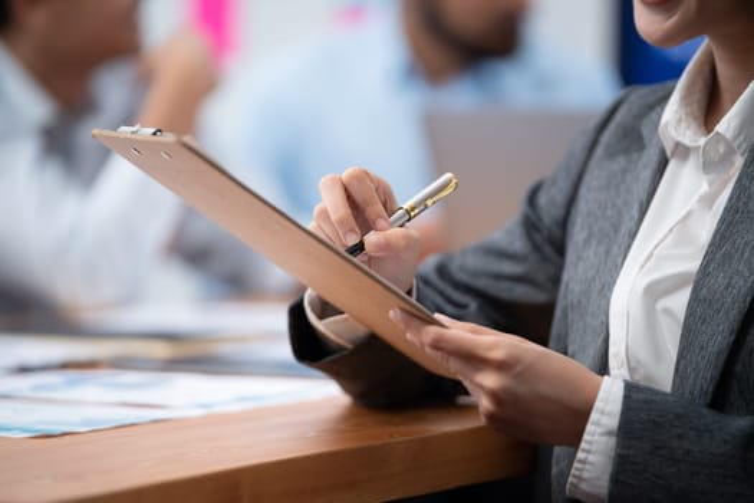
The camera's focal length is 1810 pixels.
At its longest, the wooden clipboard near (270, 233) measures roughly 30 centimetres.
Between the pen near (415, 206) and the laptop in background near (496, 161), the one closer to the camera is the pen.
